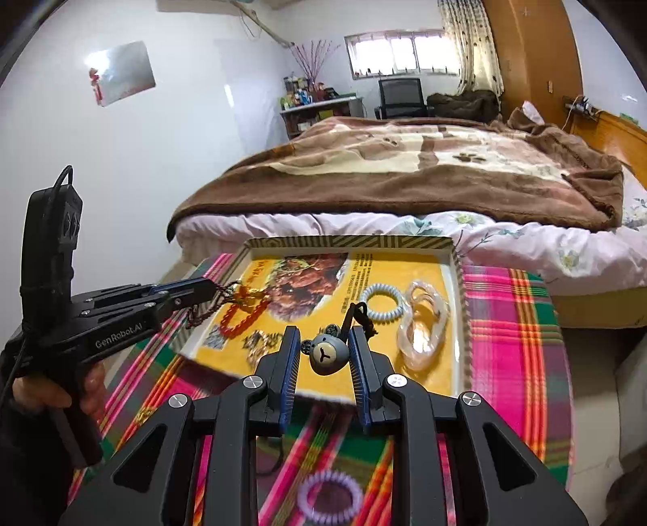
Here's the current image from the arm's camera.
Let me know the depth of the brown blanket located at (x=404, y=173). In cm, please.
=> Approximately 68.6 centimetres.
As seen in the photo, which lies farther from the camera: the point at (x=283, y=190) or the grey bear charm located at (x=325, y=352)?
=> The point at (x=283, y=190) sits farther back.
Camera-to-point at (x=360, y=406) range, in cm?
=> It's about 7.2 centimetres away.
